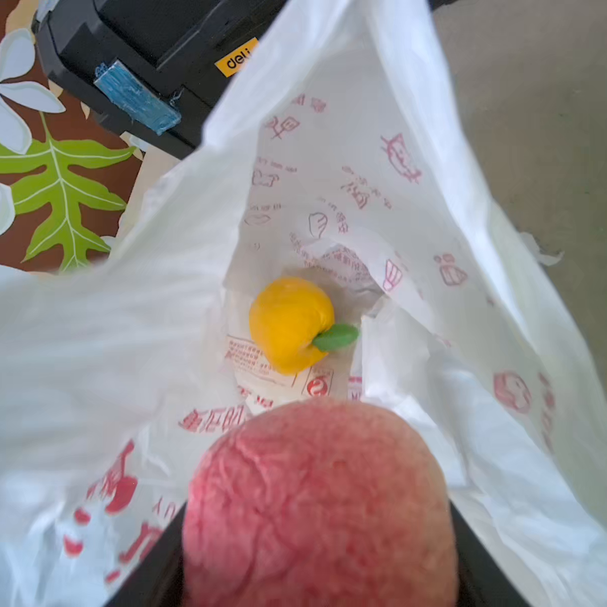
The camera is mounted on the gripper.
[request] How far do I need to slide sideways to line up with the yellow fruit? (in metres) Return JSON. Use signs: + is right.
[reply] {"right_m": -0.016}
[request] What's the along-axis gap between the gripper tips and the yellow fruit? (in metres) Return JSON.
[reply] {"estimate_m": 0.143}
